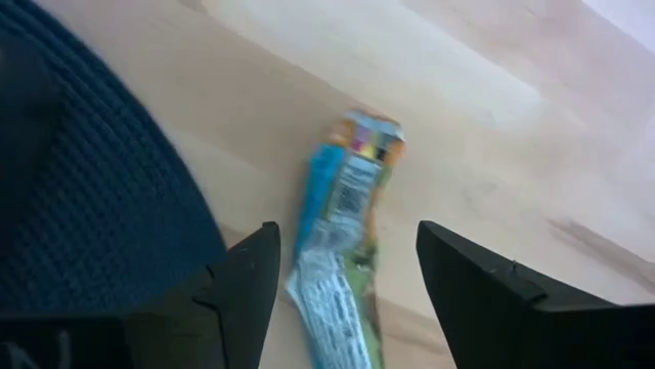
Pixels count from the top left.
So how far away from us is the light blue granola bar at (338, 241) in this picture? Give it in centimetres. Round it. 13 centimeters
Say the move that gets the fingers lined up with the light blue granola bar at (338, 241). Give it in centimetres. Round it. 1 centimeter to the left and 1 centimeter down
